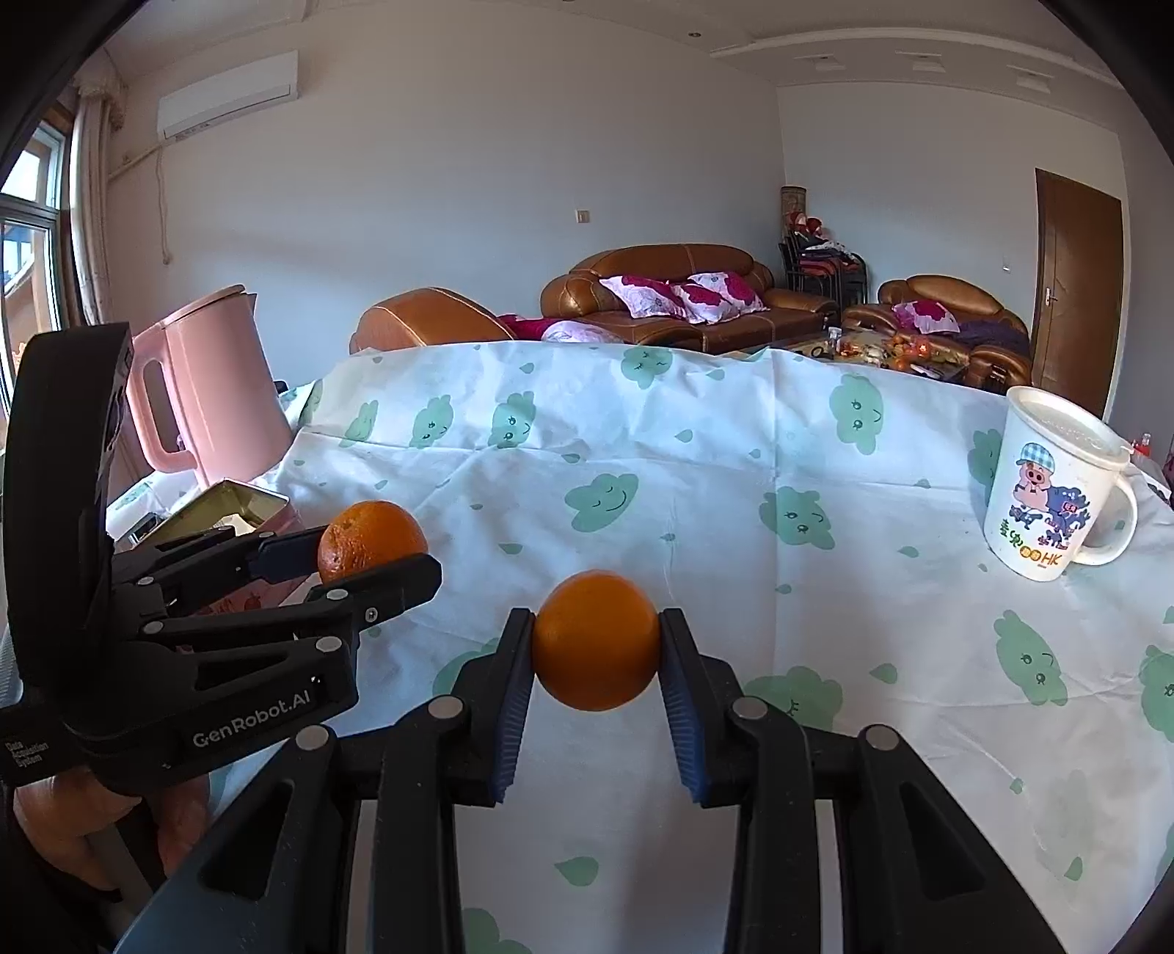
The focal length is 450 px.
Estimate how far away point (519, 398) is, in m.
0.390
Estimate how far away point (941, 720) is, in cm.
12.8
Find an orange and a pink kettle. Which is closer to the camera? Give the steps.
Orange: pixel (596, 630), depth ≈ 10.4 cm
Pink kettle: pixel (234, 428), depth ≈ 37.1 cm
Compare the depths: 10.4 < 37.1
Closer to the camera: orange
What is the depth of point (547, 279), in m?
2.602
